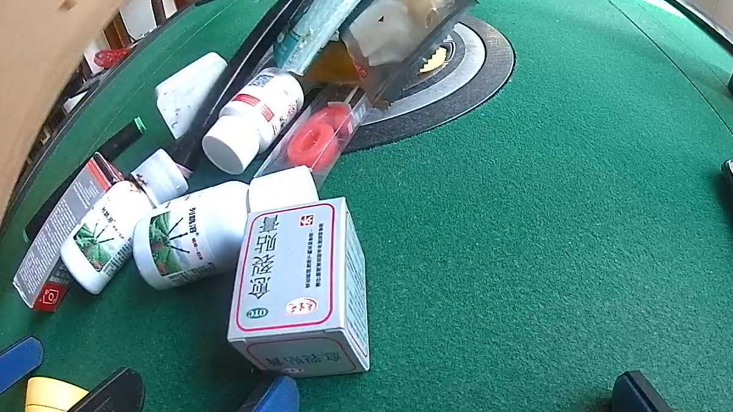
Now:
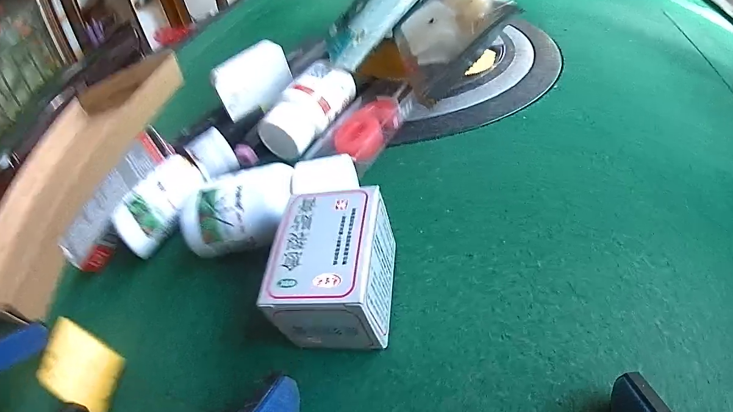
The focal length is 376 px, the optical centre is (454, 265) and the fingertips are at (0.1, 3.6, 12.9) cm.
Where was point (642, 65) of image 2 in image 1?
[594, 54]
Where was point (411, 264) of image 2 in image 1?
[382, 277]
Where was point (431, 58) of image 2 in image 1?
[383, 57]
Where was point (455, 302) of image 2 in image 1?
[435, 312]
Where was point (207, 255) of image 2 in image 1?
[165, 286]
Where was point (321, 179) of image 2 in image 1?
[279, 194]
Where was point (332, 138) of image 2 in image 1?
[284, 149]
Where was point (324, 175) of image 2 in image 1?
[282, 190]
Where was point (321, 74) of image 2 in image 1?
[262, 82]
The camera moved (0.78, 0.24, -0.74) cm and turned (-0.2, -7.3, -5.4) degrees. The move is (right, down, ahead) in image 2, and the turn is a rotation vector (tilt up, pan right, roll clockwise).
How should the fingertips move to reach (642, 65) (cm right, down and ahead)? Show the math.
Same point in image 1: (594, 54)
Lens distortion: too large to triangulate
Depth by eye ≈ 23.4 cm
Right of the camera ≈ 14.5 cm
Down from the camera ≈ -15.5 cm
Offset = (right, down, depth) - fingertips = (14.5, -15.5, 23.4) - (0.1, 3.6, 12.9) = (14.4, -19.1, 10.5) cm
Between the fingers? no
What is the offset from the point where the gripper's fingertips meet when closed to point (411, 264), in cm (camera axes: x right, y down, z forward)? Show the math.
Same point in image 1: (382, 277)
Lens distortion: small
With the camera's turn undone = (382, 277) rotated by (0.2, 7.3, 5.4) degrees = (430, 271)
Shift in x = 430 - 411 = 19 px
Pixels from centre = 430 - 454 = -24 px
Depth = (focal length * move right - pixels from centre * move ahead) / shift = (376 * 0.78 - (-24) * (-0.74)) / 19 = (293.28 - 17.76) / 19 = 275.52 / 19 = 14.5 cm
Right of the camera = (x - centre x) * depth / focal length = (411 - 454) * 14.5 / 376 = -1.7 cm
Down from the camera = (y - centre y) * depth / focal length = (264 - 265) * 14.5 / 376 = 0.0 cm
Offset = (right, down, depth) - fingertips = (-1.7, 0.0, 14.5) - (0.1, 3.6, 12.9) = (-1.8, -3.6, 1.6) cm
Between the fingers? no
